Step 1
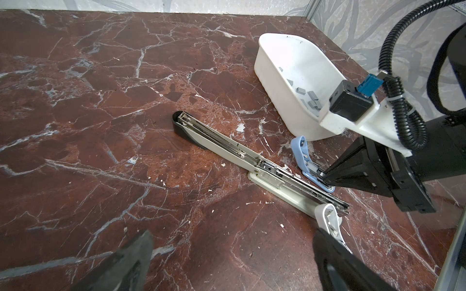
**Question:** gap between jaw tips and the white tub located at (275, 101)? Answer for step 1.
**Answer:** 284 mm

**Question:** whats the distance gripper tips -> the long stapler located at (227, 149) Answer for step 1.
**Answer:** 152 mm

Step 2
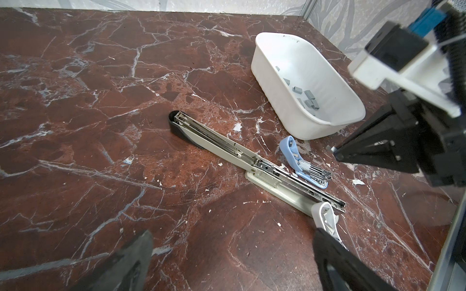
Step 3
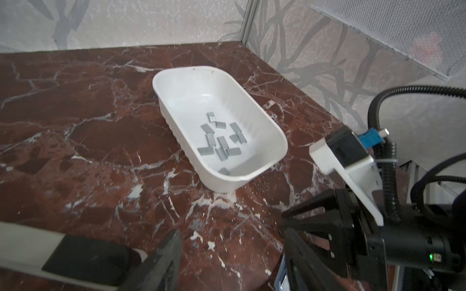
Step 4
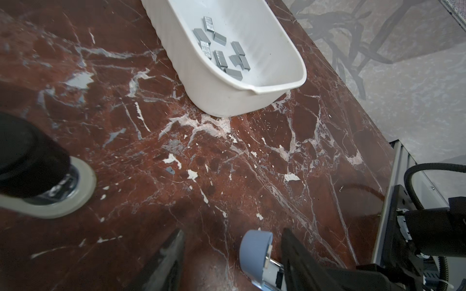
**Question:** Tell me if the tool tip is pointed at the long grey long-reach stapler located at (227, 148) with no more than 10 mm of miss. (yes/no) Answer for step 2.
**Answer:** no

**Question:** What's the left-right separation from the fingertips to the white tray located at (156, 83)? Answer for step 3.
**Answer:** 124 mm left

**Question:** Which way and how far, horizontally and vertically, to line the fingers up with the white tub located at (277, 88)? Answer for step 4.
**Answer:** 47 mm right, 62 mm up

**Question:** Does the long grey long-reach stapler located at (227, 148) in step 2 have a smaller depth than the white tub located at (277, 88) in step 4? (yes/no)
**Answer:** no

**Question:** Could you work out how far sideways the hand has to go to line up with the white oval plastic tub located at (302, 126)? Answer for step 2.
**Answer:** 124 mm right

